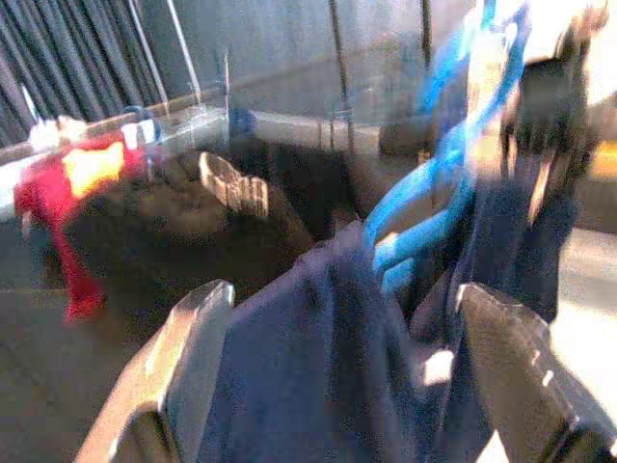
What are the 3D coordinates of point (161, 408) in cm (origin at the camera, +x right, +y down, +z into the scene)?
(-2.4, 2.9, 6.3)

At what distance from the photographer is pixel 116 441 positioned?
6.0 centimetres

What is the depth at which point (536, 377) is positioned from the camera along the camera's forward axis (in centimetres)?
7.2

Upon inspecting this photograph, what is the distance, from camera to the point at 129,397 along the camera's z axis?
6.6 cm

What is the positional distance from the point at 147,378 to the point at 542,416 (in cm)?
7.1

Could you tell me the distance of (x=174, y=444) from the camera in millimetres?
69

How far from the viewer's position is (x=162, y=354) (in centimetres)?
7.3

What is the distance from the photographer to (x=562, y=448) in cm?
6.8

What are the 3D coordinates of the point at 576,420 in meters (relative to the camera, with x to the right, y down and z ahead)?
(0.043, 0.031, 0.063)

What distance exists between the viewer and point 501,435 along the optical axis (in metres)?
0.087

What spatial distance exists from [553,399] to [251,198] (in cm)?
53.9

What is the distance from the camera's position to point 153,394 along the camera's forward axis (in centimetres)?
6.5

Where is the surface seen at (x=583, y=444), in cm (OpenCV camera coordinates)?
(4.5, 3.6, 6.5)

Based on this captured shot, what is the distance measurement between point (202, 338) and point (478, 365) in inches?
2.70

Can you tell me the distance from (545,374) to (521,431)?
0.63 inches

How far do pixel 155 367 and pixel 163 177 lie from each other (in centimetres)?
53.3

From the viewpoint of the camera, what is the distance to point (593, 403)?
66mm
